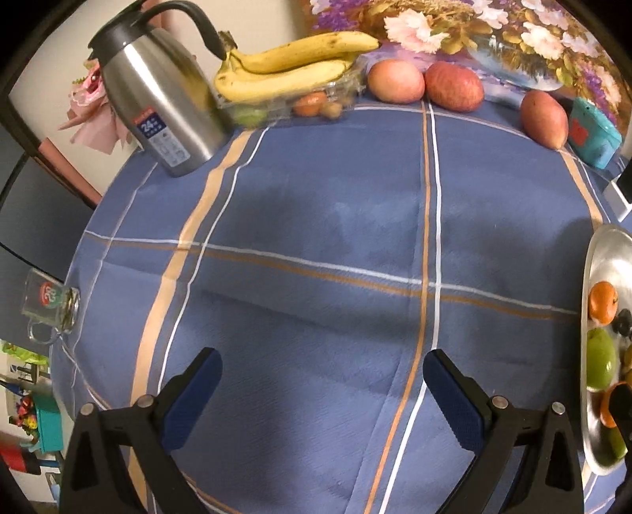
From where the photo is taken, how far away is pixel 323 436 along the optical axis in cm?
13.2

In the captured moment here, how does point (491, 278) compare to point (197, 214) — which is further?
point (197, 214)

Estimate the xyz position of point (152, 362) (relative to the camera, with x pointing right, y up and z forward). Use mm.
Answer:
(-158, -80, 179)

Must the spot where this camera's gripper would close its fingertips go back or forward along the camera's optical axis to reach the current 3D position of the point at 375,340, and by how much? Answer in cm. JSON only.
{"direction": "forward", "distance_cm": 1.8}

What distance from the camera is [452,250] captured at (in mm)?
158

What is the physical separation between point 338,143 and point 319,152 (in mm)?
22

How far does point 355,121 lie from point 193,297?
0.252 meters

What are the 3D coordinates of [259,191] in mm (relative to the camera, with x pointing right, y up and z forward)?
(-59, 84, 221)

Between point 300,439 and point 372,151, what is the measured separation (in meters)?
0.250

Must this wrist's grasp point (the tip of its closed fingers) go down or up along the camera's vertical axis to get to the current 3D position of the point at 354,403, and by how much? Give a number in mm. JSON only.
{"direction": "down", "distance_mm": 44}

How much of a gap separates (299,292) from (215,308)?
0.237 feet

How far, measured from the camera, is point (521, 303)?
130mm

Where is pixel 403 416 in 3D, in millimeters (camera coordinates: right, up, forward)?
(52, -86, 126)

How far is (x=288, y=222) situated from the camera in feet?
0.650

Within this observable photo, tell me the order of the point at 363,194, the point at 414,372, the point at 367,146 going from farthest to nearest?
the point at 367,146, the point at 363,194, the point at 414,372

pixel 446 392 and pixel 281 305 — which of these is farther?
pixel 281 305

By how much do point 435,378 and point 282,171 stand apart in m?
0.220

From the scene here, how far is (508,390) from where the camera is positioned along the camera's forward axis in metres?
0.113

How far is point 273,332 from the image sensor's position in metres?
0.166

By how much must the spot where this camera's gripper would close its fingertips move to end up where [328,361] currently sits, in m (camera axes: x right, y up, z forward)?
(0.005, -0.020, 0.020)

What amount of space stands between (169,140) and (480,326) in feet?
1.220

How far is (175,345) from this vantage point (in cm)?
18.0

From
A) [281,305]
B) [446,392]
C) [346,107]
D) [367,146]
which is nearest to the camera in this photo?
[446,392]

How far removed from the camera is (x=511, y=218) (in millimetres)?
154

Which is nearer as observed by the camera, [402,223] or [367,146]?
[402,223]

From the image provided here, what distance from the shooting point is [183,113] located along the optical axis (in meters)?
0.210

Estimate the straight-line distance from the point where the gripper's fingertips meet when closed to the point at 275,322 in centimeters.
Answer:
4.9
